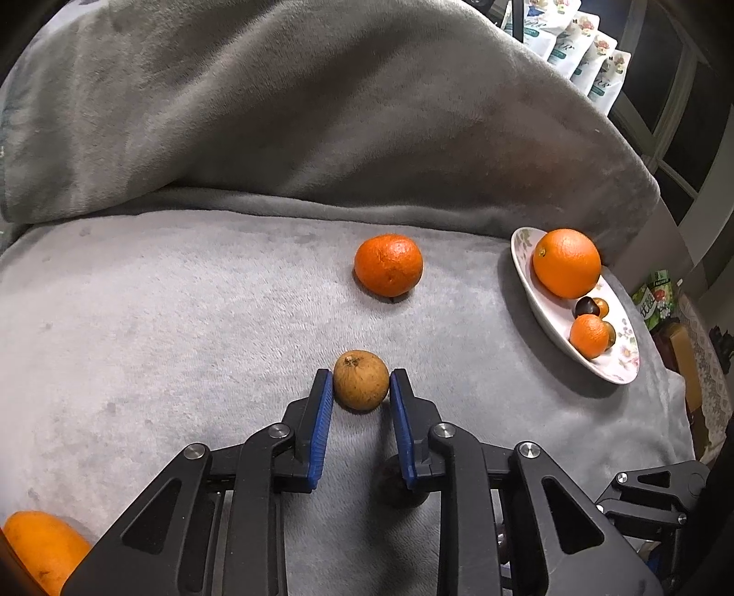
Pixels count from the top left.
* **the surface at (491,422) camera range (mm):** 133
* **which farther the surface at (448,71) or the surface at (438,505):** surface at (448,71)
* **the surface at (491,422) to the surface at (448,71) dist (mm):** 224
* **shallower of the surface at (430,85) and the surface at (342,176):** surface at (430,85)
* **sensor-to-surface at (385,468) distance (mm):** 108
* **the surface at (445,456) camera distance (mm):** 72
